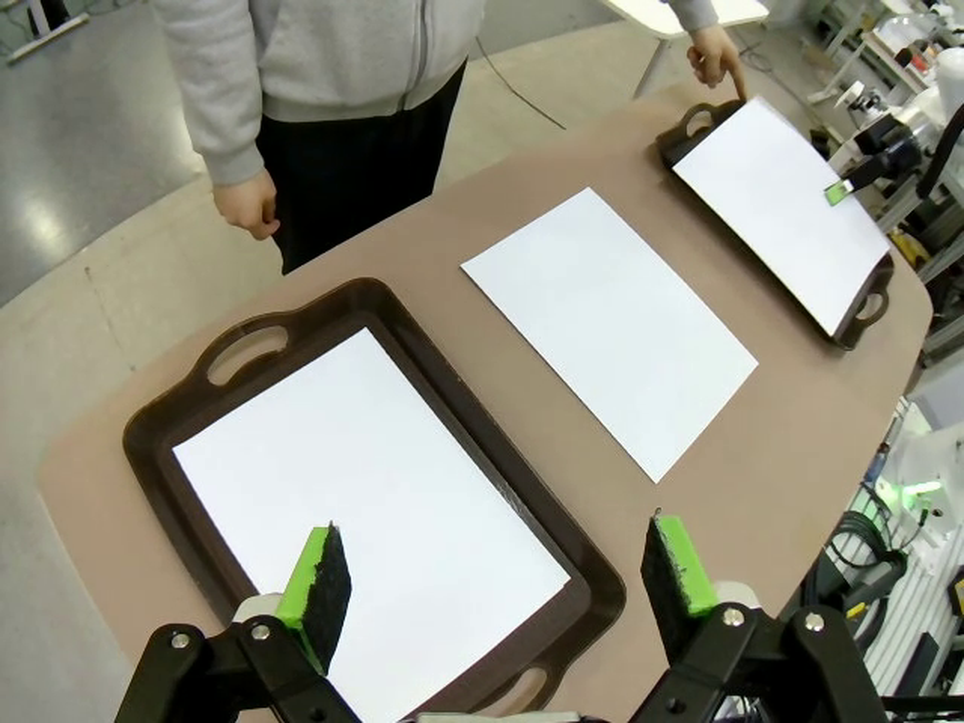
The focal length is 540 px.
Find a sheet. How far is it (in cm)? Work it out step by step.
Position in the image: (610, 317)
Endpoints: (529, 226), (707, 424)
Size in pixels = √((707 - 529)² + (424 - 226)²) = 266 px
Actual size ≈ 29.2 cm
Depth = focal length × actual size / size in pixels = 540 × 29.2 / 266 = 59.3 cm
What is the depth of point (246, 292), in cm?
143.9
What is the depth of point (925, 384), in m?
1.494
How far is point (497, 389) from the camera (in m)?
0.512
